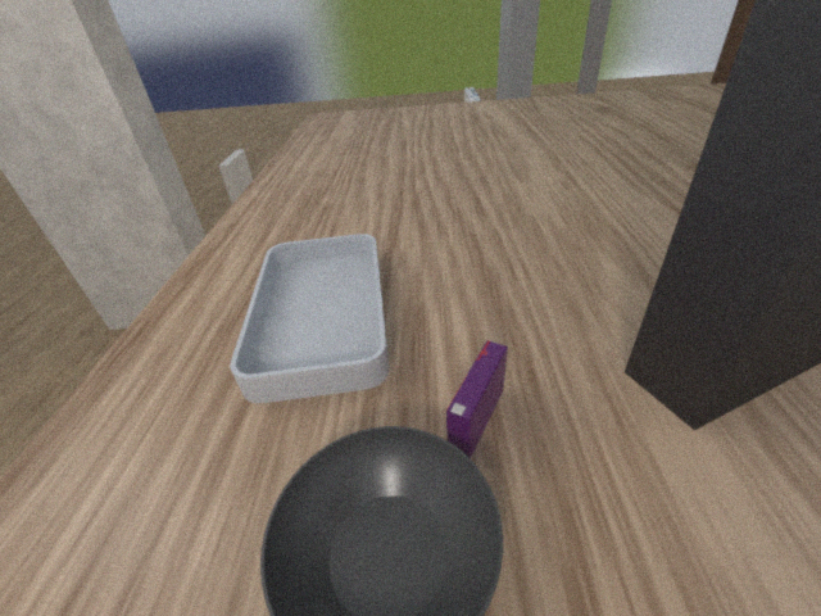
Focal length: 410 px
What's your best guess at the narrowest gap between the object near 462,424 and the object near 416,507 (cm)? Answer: 1.0 centimeters
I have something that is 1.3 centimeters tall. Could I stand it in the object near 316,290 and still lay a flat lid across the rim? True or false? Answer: true
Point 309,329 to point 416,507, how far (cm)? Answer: 16.8 centimeters
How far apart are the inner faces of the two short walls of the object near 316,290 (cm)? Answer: 17.3 centimeters
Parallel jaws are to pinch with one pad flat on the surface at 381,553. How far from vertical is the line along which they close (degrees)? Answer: 0°
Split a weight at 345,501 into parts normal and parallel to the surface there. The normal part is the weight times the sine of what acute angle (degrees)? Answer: 51°
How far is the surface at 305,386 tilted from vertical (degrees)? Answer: 0°
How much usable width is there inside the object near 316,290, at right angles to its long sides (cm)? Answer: 9.7 centimeters
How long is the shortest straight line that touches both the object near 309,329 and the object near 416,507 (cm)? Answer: 5.5 centimeters
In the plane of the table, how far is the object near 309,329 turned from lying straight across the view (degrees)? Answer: 83°
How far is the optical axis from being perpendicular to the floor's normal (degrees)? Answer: 38°
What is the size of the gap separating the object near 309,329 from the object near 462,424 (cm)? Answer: 6.3 centimeters
